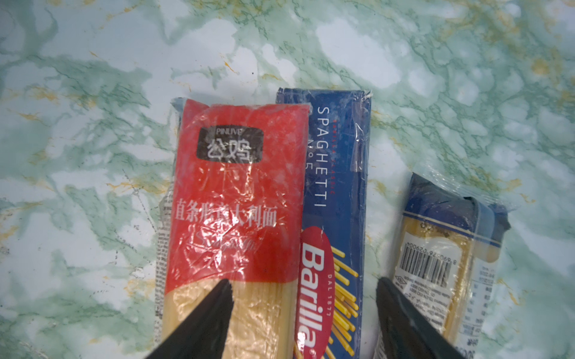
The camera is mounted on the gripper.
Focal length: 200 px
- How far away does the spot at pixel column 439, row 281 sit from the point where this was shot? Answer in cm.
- Somewhere near 14.4 cm.
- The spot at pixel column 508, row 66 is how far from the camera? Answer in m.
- About 0.182 m from the camera.
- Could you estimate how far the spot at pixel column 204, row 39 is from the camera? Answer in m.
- 0.185 m or so.
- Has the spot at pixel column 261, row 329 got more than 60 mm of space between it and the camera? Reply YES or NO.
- YES
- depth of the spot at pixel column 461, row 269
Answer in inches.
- 5.6 in.
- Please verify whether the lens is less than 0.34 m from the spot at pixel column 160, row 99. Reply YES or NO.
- YES
